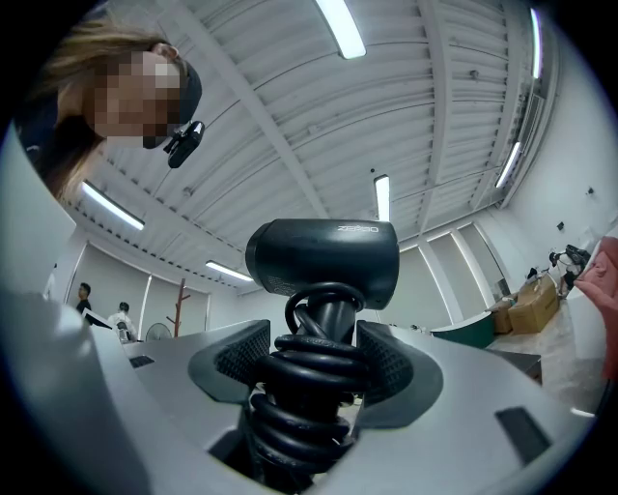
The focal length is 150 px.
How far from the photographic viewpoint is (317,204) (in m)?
2.294

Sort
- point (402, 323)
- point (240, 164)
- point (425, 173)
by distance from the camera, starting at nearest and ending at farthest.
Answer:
1. point (240, 164)
2. point (425, 173)
3. point (402, 323)

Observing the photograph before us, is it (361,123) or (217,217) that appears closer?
(361,123)

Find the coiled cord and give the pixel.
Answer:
(312, 388)

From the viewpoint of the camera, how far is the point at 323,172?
2.126 meters

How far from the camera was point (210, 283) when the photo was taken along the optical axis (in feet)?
15.385

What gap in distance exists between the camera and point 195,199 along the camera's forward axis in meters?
2.043

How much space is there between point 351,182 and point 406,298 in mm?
3248

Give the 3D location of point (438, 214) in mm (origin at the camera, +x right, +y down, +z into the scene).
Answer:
(3776, -1007, 3433)

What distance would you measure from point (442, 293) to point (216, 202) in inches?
216.12

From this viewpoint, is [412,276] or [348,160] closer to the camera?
[348,160]

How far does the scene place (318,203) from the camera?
229.3 cm

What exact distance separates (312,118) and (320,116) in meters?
0.100

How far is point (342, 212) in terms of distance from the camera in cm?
292.7

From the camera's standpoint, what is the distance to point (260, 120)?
1.185 meters

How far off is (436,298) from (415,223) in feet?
7.050

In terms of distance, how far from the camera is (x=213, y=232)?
2754 mm

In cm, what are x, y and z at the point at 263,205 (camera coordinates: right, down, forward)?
(-83.4, -75.5, 245.1)
